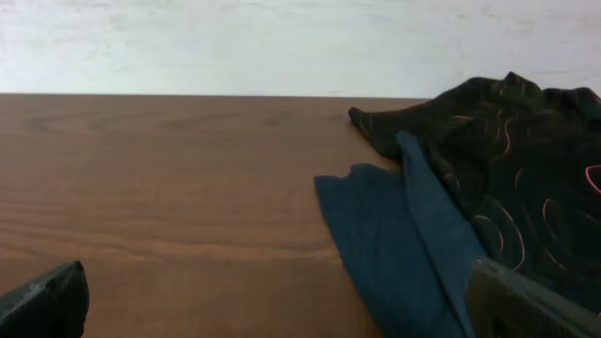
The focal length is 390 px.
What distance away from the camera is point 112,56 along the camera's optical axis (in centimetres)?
55.2

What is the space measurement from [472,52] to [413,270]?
410 millimetres

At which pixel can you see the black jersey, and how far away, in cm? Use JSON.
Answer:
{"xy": [538, 164], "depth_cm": 34.9}

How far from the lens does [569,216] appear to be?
298 mm

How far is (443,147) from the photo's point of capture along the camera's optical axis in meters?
0.41

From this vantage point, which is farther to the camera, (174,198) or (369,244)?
(174,198)

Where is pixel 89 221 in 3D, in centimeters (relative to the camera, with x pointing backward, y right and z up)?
(-35.0, -19.8, -4.9)

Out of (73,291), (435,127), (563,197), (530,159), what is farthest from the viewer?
(435,127)

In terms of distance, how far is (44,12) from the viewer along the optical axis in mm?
514

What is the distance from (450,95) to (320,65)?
188 mm

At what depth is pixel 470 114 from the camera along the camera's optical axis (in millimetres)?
481

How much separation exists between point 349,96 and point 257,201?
28.9 cm

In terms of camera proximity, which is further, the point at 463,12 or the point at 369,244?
the point at 463,12

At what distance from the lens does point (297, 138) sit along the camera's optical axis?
0.50 meters

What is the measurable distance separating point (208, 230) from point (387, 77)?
14.94 inches

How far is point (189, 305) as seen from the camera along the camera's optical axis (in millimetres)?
283

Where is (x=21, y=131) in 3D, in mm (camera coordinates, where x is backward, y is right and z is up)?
(-478, -368, 50)

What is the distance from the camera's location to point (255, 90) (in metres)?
0.59
